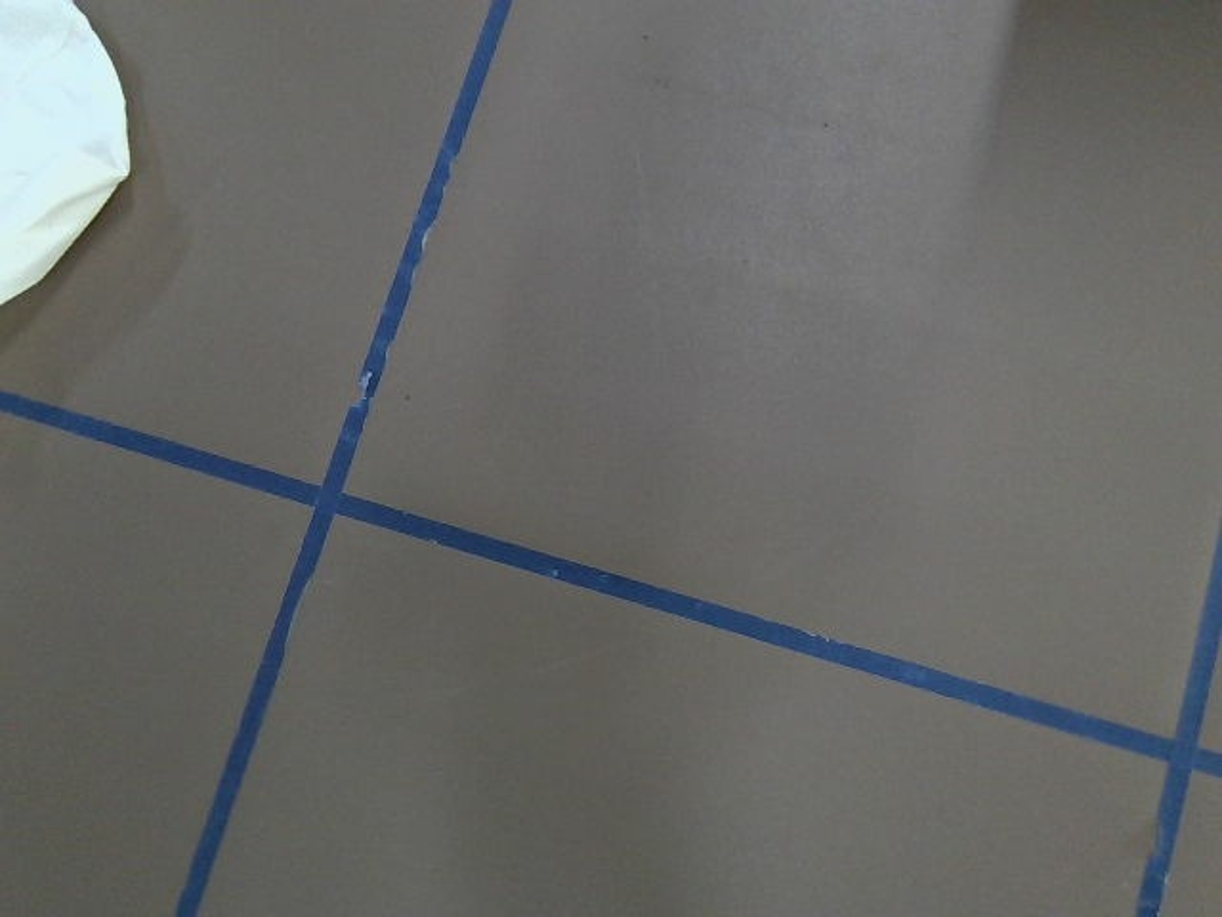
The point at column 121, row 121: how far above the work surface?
Approximately 0.0 cm.

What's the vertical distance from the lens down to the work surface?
Approximately 41.0 cm.

